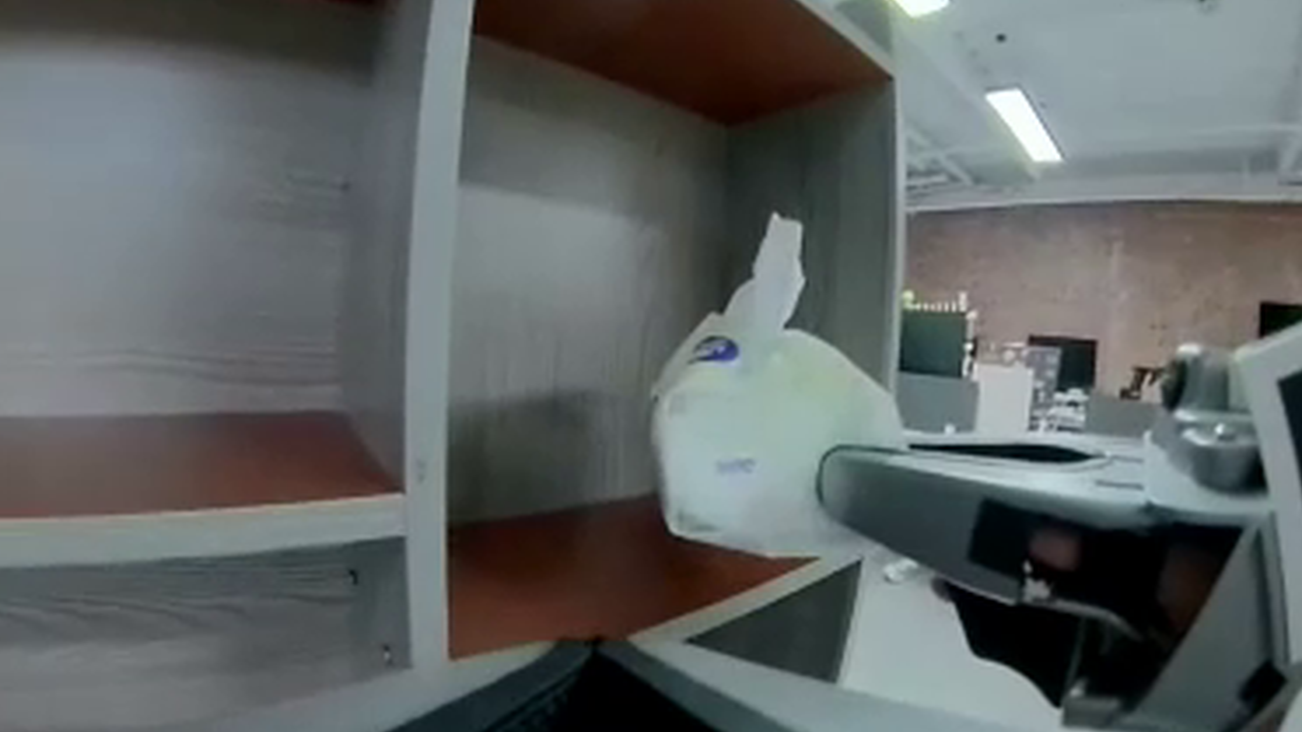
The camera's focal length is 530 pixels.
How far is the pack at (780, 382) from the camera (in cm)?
19.3
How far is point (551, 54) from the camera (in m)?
0.268
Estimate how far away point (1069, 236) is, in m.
3.319
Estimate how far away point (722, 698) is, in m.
0.072
